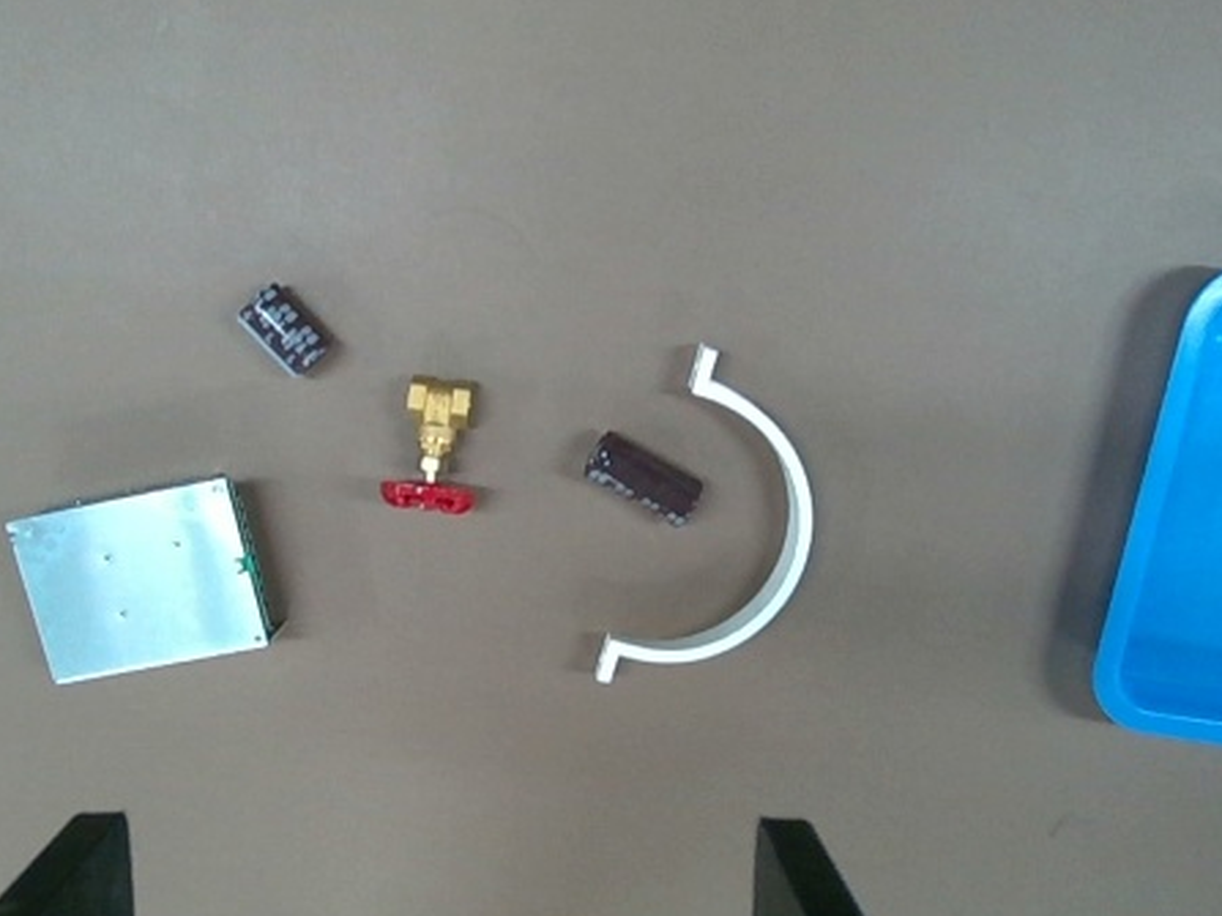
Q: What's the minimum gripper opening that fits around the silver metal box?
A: roughly 13.1 centimetres
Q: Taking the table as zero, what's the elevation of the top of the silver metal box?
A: It reaches 3.7 centimetres.
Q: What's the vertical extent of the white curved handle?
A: It's 2.7 centimetres tall.
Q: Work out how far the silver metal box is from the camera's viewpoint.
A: Close to 59.4 centimetres.
